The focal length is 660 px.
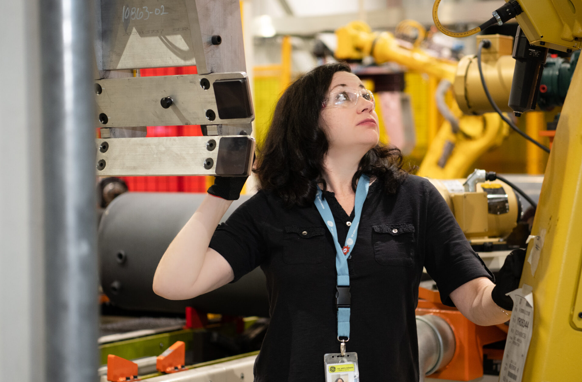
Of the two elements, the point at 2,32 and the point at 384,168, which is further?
the point at 384,168

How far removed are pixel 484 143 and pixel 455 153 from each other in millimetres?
242

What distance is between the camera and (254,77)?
8.15 m

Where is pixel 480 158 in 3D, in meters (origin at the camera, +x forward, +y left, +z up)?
(6.58, -1.91, 0.33)

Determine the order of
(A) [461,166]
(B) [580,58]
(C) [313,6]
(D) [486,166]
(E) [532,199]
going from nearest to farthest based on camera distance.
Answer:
(B) [580,58] → (E) [532,199] → (A) [461,166] → (D) [486,166] → (C) [313,6]

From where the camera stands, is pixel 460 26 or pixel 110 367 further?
pixel 460 26

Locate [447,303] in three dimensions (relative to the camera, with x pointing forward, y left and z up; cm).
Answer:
(167, -40, -29)

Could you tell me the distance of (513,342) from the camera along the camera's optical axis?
1443mm

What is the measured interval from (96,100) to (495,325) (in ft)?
5.08

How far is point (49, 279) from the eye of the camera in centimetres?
68

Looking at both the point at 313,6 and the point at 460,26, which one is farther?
the point at 313,6

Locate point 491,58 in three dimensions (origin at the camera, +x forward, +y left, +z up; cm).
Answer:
(278, -86, 56)

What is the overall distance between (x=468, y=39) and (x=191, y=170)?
24.1 ft

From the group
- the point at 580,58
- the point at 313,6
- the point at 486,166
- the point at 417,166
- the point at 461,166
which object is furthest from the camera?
the point at 313,6

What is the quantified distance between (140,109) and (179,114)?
0.39 ft

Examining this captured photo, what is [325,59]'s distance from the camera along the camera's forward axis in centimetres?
658

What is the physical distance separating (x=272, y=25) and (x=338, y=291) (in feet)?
26.3

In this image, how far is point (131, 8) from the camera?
5.16 feet

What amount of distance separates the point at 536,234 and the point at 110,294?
83.4 inches

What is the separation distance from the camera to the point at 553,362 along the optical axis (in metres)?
1.35

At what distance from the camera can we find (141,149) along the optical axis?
5.00 feet

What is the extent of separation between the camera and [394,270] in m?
1.53

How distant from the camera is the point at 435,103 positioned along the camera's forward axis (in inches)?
233
